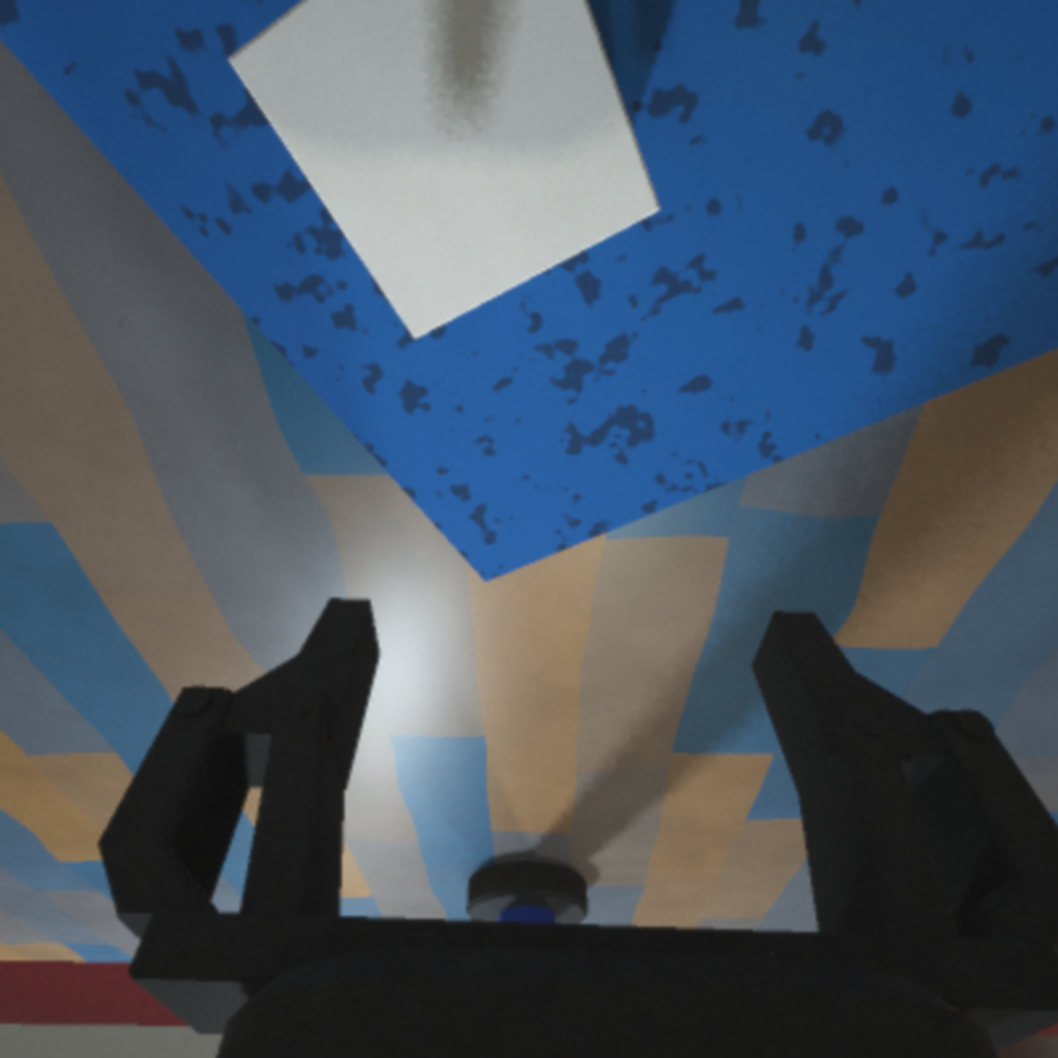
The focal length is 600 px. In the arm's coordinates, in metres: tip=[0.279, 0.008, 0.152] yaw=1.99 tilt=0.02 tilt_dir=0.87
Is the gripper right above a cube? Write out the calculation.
Cube: pixel (456, 98)
Spot straight below the gripper: (550, 377)
Gap right in the picture ≈ -0.022 m
Gap up in the picture ≈ 0.079 m
Picture right, in the arm's axes = (cos(yaw), sin(yaw)) = (cos(1.99), sin(1.99)) = (-0.407, 0.913)
Picture up, in the arm's axes = (-sin(yaw), cos(yaw)) = (-0.913, -0.407)
Move = gap right × picture right + gap up × picture up = -0.022 × (-0.407, 0.913) + 0.079 × (-0.913, -0.407) = (-0.063, -0.052) m
Goal = tip + move = (0.279, 0.008) + (-0.063, -0.052) = (0.216, -0.044) m
Length of the move = √((-0.063)² + (-0.052)²) = 0.082 m
Lined up (within 0.02 m)? 0.082 ≥ 0.02, so no
